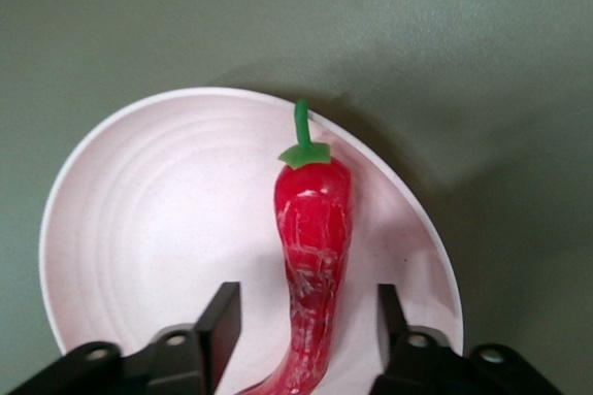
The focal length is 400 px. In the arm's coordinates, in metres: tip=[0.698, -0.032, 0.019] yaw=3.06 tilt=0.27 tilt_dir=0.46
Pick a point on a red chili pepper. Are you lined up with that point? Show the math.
Red chili pepper: pixel (313, 186)
Going straight down, the gripper lands at: (308, 303)
Gap right in the image: about 0.007 m
Gap up in the image: about 0.055 m
Image right, in the arm's axes = (cos(yaw), sin(yaw)) = (cos(3.06), sin(3.06)) = (-0.997, 0.082)
Image up, in the arm's axes = (-sin(yaw), cos(yaw)) = (-0.082, -0.997)
Move = gap right * image right + gap up * image up = 0.007 * (-0.997, 0.082) + 0.055 * (-0.082, -0.997) = (-0.011, -0.054) m
Target = tip + move = (0.698, -0.032) + (-0.011, -0.054) = (0.687, -0.086) m
Length of the move = sqrt((-0.011)^2 + (-0.054)^2) = 0.055 m
Lined up (within 0.02 m)? 0.055 >= 0.02, so no
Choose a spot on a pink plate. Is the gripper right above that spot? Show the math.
Pink plate: pixel (159, 215)
Going straight down, the gripper lands at: (308, 303)
Gap right in the image: about -0.082 m
Gap up in the image: about 0.024 m
Image right, in the arm's axes = (cos(yaw), sin(yaw)) = (cos(3.06), sin(3.06)) = (-0.997, 0.082)
Image up, in the arm's axes = (-sin(yaw), cos(yaw)) = (-0.082, -0.997)
Move = gap right * image right + gap up * image up = -0.082 * (-0.997, 0.082) + 0.024 * (-0.082, -0.997) = (0.080, -0.031) m
Target = tip + move = (0.698, -0.032) + (0.080, -0.031) = (0.778, -0.063) m
Length of the move = sqrt(0.080^2 + (-0.031)^2) = 0.086 m
Lined up (within 0.02 m)? 0.086 >= 0.02, so no
